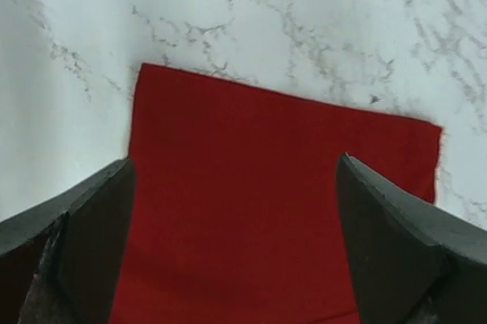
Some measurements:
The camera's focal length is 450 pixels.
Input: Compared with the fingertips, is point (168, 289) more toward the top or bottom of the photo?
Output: bottom
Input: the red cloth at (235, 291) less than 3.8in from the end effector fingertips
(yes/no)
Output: no
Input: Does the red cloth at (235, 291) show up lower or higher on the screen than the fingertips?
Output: lower
